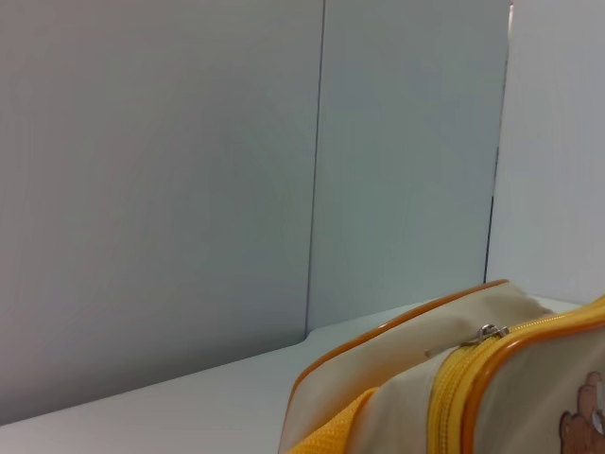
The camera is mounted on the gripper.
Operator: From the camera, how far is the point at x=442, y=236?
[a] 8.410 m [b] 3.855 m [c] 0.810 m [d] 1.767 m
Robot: [c] 0.810 m
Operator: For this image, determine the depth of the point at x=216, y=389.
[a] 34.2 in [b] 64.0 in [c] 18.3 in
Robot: [c] 18.3 in
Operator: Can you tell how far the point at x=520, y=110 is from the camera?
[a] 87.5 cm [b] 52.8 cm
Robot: [a] 87.5 cm
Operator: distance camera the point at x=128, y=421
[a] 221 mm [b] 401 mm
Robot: [b] 401 mm
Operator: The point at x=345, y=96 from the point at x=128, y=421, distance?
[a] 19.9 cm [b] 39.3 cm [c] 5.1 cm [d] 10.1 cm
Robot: [b] 39.3 cm
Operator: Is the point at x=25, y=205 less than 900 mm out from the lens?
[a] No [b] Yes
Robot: [b] Yes
